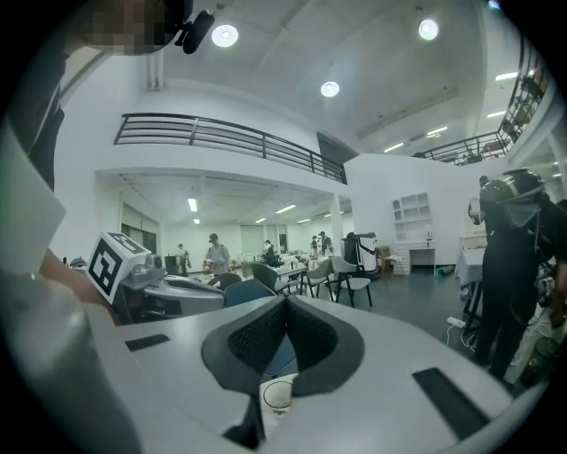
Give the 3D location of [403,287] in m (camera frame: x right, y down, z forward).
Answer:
(2.546, 1.287, 2.178)

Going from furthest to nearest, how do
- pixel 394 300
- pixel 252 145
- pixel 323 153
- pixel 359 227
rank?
pixel 323 153, pixel 359 227, pixel 252 145, pixel 394 300

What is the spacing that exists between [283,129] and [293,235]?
5.56 m

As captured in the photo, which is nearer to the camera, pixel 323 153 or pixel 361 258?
pixel 361 258

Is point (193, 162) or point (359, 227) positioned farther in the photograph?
point (359, 227)

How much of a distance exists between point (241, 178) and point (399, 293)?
4.11 metres

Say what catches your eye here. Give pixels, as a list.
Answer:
- cup (276,396)

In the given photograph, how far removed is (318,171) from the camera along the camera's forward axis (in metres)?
4.55

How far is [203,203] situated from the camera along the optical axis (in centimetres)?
431.2

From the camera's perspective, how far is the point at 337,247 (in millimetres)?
4206

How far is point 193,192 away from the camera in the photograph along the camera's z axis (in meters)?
3.44

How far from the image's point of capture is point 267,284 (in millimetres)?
2020

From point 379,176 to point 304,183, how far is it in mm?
2766

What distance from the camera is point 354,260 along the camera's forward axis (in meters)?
3.17

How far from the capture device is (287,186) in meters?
3.53

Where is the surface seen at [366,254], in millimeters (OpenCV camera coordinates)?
(2122, 705, 3158)

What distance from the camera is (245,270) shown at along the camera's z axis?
17.092 feet

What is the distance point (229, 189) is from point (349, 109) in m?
6.36
